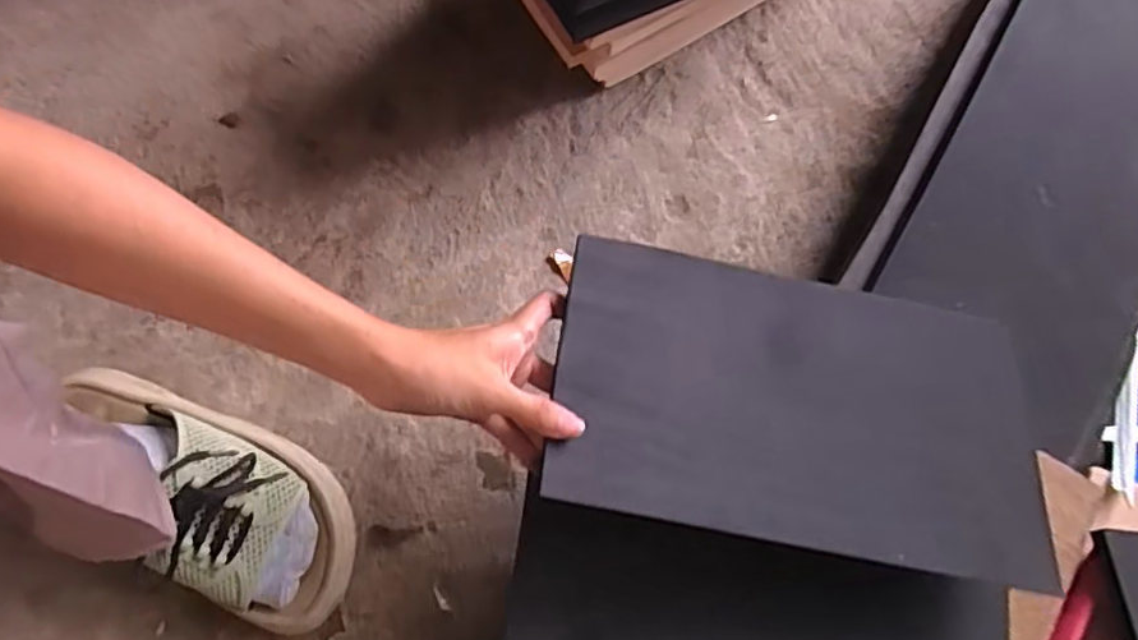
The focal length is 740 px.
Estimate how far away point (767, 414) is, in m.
0.412
